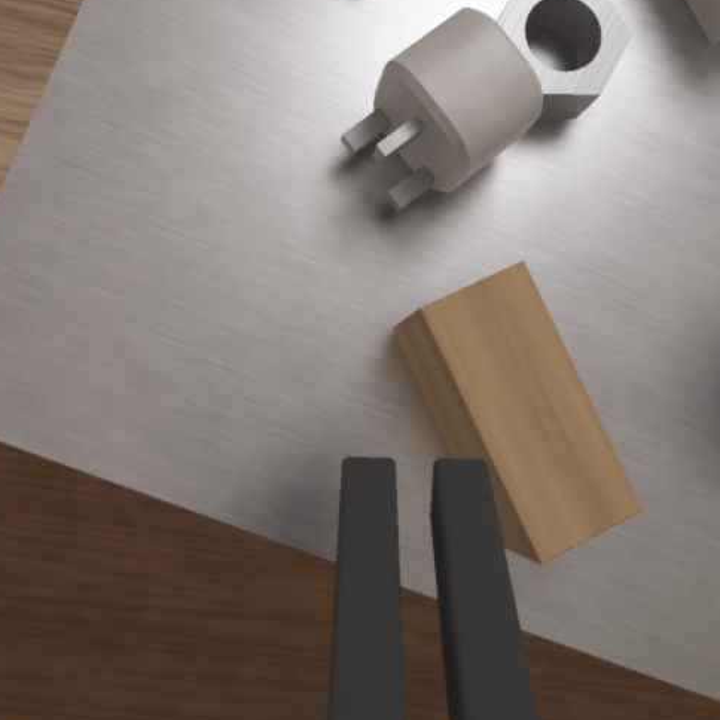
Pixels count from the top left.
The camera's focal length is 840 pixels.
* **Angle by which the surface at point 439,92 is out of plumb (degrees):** 89
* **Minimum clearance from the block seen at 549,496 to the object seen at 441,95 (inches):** 1.2
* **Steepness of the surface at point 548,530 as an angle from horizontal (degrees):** 0
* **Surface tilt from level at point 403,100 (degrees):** 90
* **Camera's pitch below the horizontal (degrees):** 81
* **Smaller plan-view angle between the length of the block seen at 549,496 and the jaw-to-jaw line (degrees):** 64
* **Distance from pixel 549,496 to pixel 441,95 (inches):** 4.4
